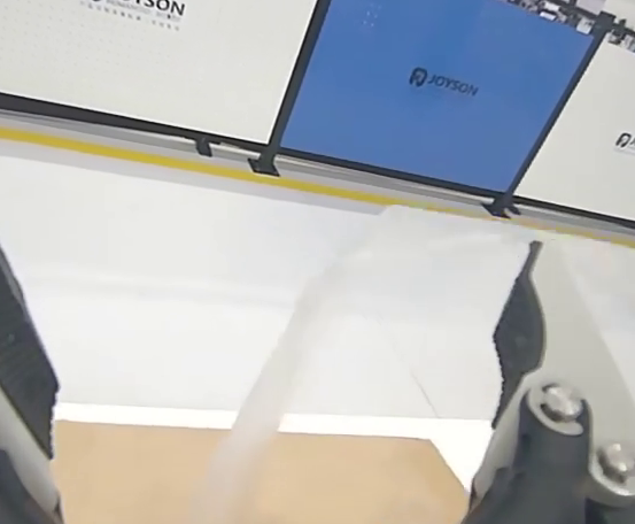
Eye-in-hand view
**Question:** Distance, the spot at pixel column 436, row 7 to the spot at pixel column 107, row 169? Report lengths in m. Roughly is fine.
**Answer:** Estimated: 1.6 m.

**Question:** Distance, the spot at pixel column 210, row 448 to the spot at pixel column 264, row 0? Report lengths in m. Roughly is fine.
**Answer:** Estimated: 2.2 m.

**Question:** Distance, the spot at pixel column 301, row 284 to the spot at pixel column 610, row 87? Report lengths in m. Roughly is fine.
**Answer:** Estimated: 2.2 m.

**Question:** Which is nearest the camera out of the spot at pixel column 264, row 0 and the spot at pixel column 610, row 87?
**Answer:** The spot at pixel column 264, row 0, I think.

**Question:** What's the depth to the spot at pixel column 436, row 7? Report lengths in m. Roughly is fine.
**Answer:** Somewhere near 2.4 m.

**Question:** The spot at pixel column 410, row 202 vs the spot at pixel column 301, row 284, which is nearer the lens?
**Answer:** The spot at pixel column 301, row 284, it seems.

**Question:** is the spot at pixel column 107, row 169 closer than 3 m to the camera
**Answer:** yes

